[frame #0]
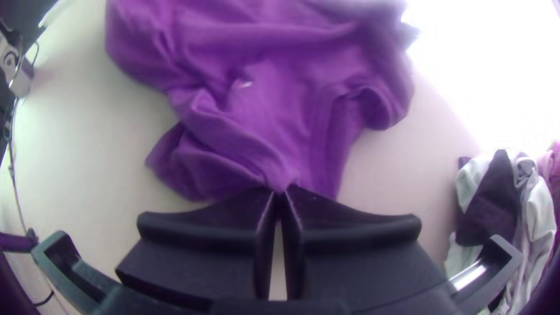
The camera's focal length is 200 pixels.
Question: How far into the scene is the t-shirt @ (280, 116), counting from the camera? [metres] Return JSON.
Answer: {"estimate_m": 0.170}

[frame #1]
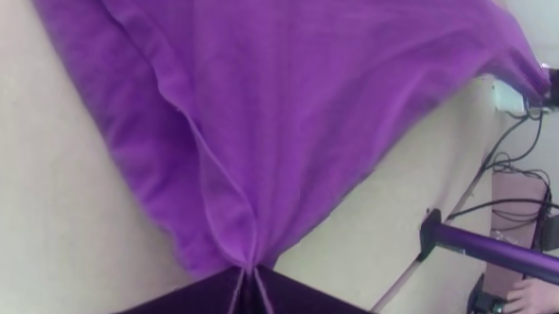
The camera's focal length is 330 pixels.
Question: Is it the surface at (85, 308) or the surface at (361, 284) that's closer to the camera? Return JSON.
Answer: {"estimate": "surface at (85, 308)"}

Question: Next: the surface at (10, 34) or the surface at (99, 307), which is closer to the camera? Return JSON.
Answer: {"estimate": "surface at (10, 34)"}

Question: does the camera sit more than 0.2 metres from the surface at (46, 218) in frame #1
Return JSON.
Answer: {"estimate": false}

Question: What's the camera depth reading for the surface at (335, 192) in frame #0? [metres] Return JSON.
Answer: {"estimate_m": 0.154}

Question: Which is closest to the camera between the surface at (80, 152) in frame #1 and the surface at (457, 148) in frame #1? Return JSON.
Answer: {"estimate": "surface at (80, 152) in frame #1"}

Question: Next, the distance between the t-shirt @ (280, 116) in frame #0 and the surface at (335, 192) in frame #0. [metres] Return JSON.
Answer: {"estimate_m": 0.078}

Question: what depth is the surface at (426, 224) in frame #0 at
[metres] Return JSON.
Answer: {"estimate_m": 0.186}

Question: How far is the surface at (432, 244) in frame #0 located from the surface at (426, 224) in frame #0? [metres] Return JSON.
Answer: {"estimate_m": 0.035}

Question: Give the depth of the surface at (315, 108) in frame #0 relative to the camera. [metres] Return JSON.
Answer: {"estimate_m": 0.179}

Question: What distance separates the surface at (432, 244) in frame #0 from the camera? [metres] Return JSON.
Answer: {"estimate_m": 0.176}

